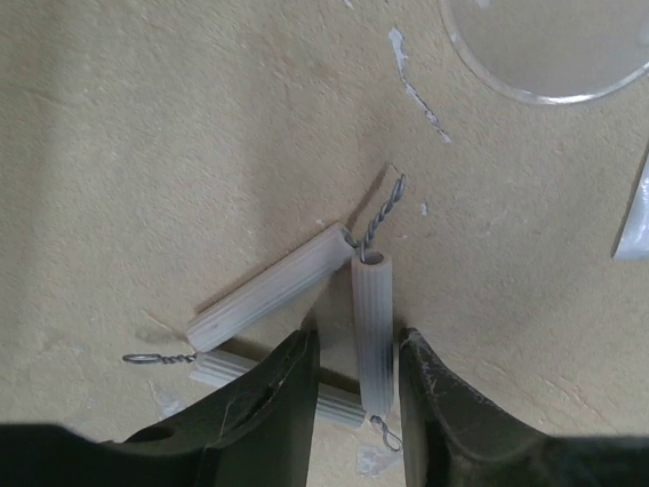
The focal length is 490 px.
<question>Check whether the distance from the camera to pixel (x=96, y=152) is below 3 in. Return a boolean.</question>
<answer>False</answer>
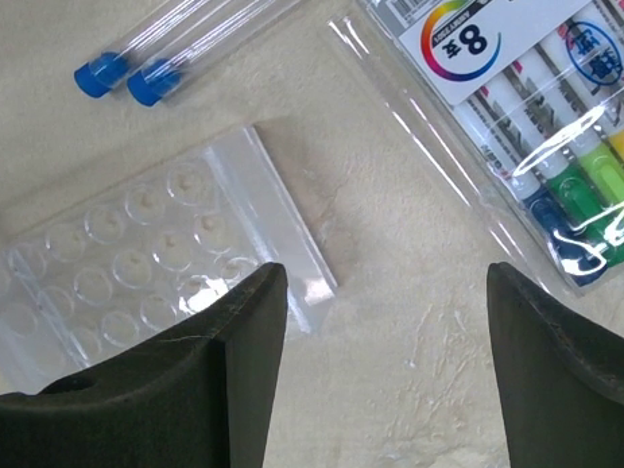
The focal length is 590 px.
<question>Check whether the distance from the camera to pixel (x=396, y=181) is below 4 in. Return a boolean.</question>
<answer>False</answer>
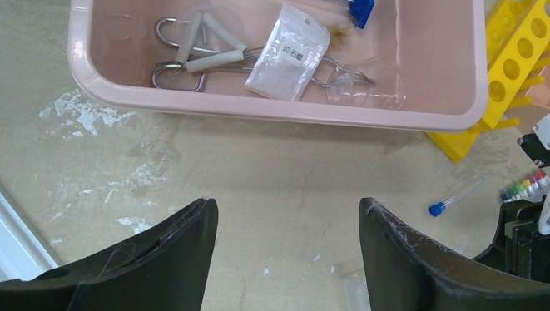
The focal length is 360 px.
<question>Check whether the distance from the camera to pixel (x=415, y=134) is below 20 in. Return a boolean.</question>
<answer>True</answer>
